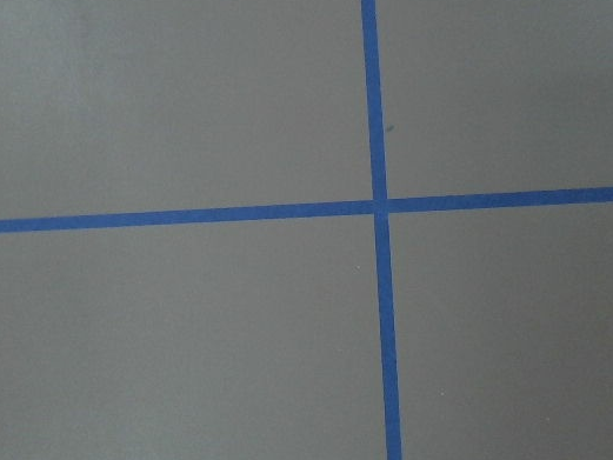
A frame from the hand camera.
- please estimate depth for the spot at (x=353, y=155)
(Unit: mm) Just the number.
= 375
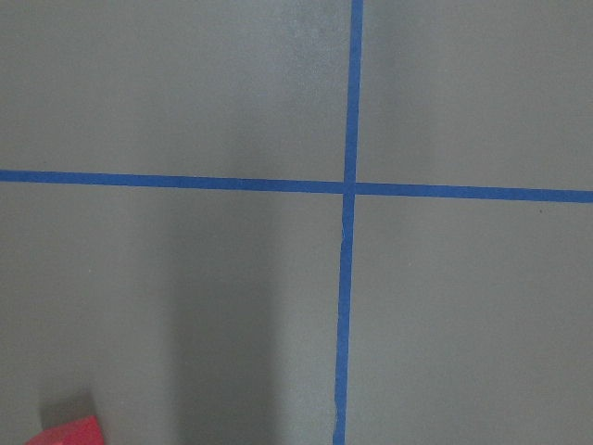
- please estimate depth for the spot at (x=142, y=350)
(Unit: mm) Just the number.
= 371
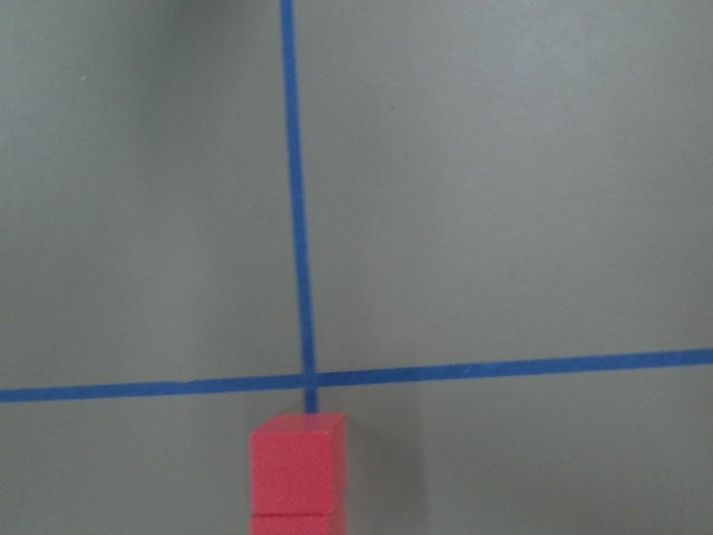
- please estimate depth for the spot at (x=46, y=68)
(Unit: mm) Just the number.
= 417
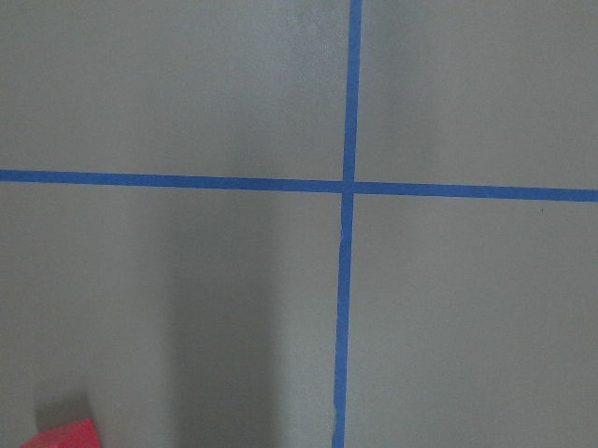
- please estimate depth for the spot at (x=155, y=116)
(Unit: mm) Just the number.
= 371
